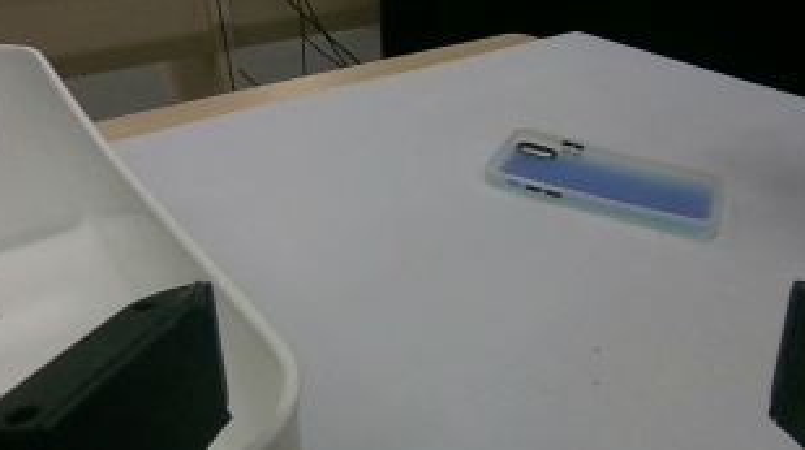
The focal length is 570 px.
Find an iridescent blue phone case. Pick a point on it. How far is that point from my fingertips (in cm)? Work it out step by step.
Where the fingertips would meet: pixel (500, 297), depth ≈ 11.4 cm
Iridescent blue phone case: pixel (610, 183), depth ≈ 38.2 cm
Ahead = object depth − fingertip depth = 38.2 − 11.4 = 26.8 cm
Right of the fingertips ≈ 9.7 cm
Down from the fingertips ≈ -6.0 cm
Distance = √(ahead² + right² + down²) = √(26.8² + 9.7² + (-6.0)²) = 29.1 cm
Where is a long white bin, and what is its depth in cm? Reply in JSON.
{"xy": [32, 248], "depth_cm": 29.0}
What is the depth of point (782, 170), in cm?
41.0
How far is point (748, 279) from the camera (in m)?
0.31
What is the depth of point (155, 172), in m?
0.36
